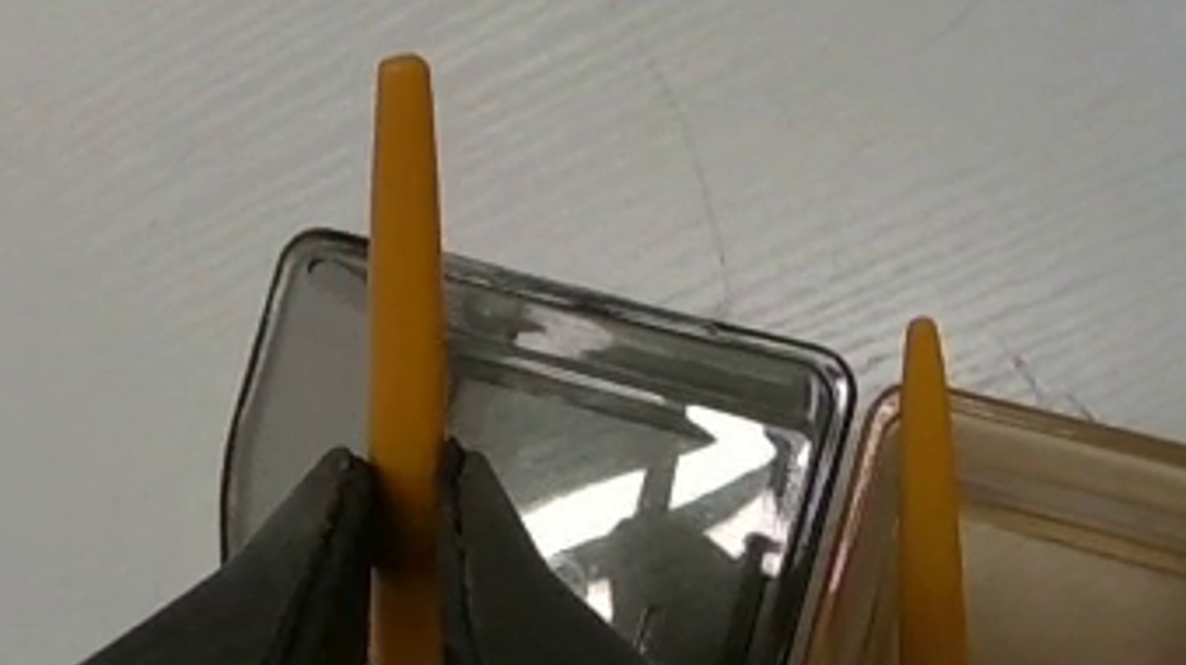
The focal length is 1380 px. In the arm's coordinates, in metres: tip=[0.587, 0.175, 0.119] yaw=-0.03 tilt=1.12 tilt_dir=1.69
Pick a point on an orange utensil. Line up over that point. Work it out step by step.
Orange utensil: pixel (404, 211)
Where the gripper would land: (404, 488)
Offset right in the picture ~ 0.000 m
Offset up in the picture ~ 0.030 m
Picture right, in the arm's axes = (cos(yaw), sin(yaw)) = (cos(-0.03), sin(-0.03)) = (1.000, -0.030)
Picture up, in the arm's axes = (-sin(yaw), cos(yaw)) = (0.030, 1.000)
Move = offset right * picture right + offset up * picture up = 0.000 * (1.000, -0.030) + 0.030 * (0.030, 1.000) = (0.001, 0.030) m
Target = tip + move = (0.587, 0.175) + (0.001, 0.030) = (0.588, 0.205) m
Length of the move = sqrt(0.001**2 + 0.030**2) = 0.030 m
Lined up before the move (within 0.02 m)? 0.030 >= 0.02, so no
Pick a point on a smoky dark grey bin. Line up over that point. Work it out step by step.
Smoky dark grey bin: pixel (554, 320)
Where the gripper would land: (404, 488)
Offset right in the picture ~ 0.010 m
Offset up in the picture ~ 0.023 m
Picture right, in the arm's axes = (cos(yaw), sin(yaw)) = (cos(-0.03), sin(-0.03)) = (1.000, -0.030)
Picture up, in the arm's axes = (-sin(yaw), cos(yaw)) = (0.030, 1.000)
Move = offset right * picture right + offset up * picture up = 0.010 * (1.000, -0.030) + 0.023 * (0.030, 1.000) = (0.011, 0.023) m
Target = tip + move = (0.587, 0.175) + (0.011, 0.023) = (0.598, 0.198) m
Length of the move = sqrt(0.011**2 + 0.023**2) = 0.025 m
Lined up before the move (within 0.02 m)? 0.025 >= 0.02, so no
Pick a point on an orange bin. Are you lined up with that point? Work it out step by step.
Orange bin: pixel (1089, 523)
Where the gripper would land: (404, 488)
Offset right in the picture ~ 0.081 m
Offset up in the picture ~ 0.002 m
Picture right, in the arm's axes = (cos(yaw), sin(yaw)) = (cos(-0.03), sin(-0.03)) = (1.000, -0.030)
Picture up, in the arm's axes = (-sin(yaw), cos(yaw)) = (0.030, 1.000)
Move = offset right * picture right + offset up * picture up = 0.081 * (1.000, -0.030) + 0.002 * (0.030, 1.000) = (0.081, 0.000) m
Target = tip + move = (0.587, 0.175) + (0.081, 0.000) = (0.668, 0.175) m
Length of the move = sqrt(0.081**2 + 0.000**2) = 0.081 m
Lined up (within 0.02 m)? 0.081 >= 0.02, so no
